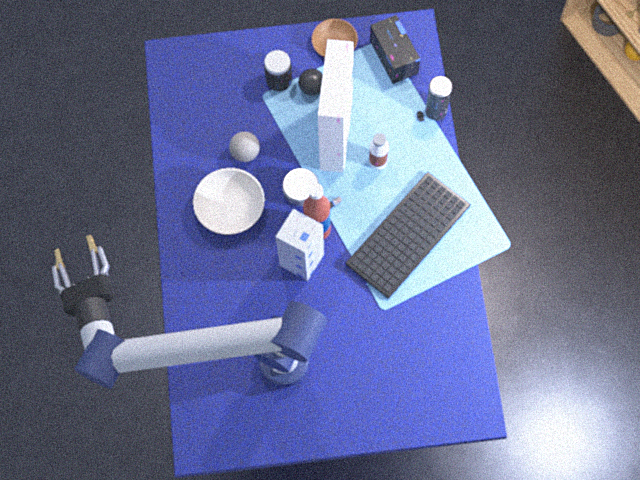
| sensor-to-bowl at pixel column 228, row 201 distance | 8.8 feet |
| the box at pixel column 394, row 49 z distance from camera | 8.9 feet |
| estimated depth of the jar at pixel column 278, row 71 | 8.8 feet |
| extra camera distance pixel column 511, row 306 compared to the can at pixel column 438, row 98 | 2.5 feet |
